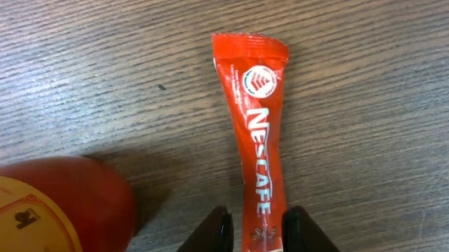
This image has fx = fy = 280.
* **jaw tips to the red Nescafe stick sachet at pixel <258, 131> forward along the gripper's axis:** 3 cm
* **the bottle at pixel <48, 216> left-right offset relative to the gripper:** left: 7 cm
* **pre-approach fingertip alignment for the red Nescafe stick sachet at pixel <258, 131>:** right: 0 cm, up: 2 cm
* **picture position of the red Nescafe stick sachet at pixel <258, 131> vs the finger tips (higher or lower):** higher
